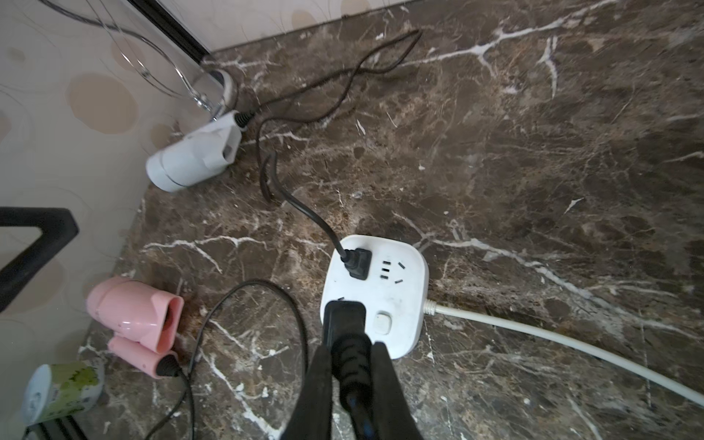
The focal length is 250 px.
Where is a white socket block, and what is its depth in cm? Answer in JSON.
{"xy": [392, 292], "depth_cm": 22.5}
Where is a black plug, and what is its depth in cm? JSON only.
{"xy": [358, 259], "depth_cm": 22.8}
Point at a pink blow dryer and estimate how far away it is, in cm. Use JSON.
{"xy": [135, 309], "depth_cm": 33.3}
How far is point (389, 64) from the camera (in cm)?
34.1
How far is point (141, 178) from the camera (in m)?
0.563
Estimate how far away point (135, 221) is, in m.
0.510
